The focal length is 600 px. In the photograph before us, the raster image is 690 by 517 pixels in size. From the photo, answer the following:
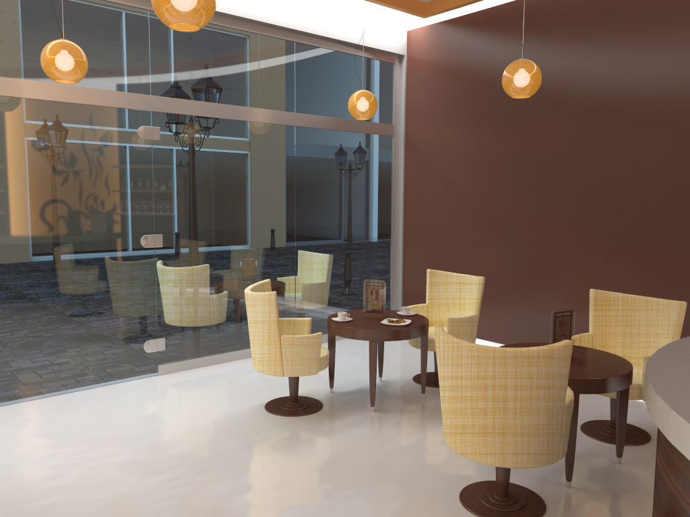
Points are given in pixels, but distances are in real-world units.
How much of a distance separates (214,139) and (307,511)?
12.7 feet

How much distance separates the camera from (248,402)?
197 inches

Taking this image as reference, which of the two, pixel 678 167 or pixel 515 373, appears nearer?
pixel 515 373

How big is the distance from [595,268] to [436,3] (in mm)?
3521

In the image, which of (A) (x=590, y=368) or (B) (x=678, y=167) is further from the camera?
(B) (x=678, y=167)

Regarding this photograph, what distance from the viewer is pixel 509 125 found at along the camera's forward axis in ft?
21.1

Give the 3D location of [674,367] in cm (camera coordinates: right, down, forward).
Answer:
(122, 40, 221)

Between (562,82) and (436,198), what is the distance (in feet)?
6.54

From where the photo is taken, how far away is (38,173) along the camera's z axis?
4921 millimetres

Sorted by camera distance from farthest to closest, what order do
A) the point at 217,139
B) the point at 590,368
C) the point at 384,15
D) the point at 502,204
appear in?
1. the point at 384,15
2. the point at 502,204
3. the point at 217,139
4. the point at 590,368

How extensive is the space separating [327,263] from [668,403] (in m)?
5.37

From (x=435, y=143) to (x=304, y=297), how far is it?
96.2 inches

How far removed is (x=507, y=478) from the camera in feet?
11.0

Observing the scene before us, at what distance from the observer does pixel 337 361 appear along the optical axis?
247 inches

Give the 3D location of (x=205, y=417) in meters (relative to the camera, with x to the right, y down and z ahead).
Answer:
(-1.09, 1.24, 4.66)

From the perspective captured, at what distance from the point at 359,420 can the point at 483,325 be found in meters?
2.72

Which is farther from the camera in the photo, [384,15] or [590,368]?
[384,15]

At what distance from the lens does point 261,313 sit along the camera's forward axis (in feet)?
14.9

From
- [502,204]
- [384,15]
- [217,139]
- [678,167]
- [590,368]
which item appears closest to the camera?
[590,368]

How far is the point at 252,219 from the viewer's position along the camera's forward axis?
20.7 ft

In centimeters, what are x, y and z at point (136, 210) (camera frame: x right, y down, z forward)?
(-191, -44, 548)

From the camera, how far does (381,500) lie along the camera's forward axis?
3.41m

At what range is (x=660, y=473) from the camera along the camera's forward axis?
204 cm
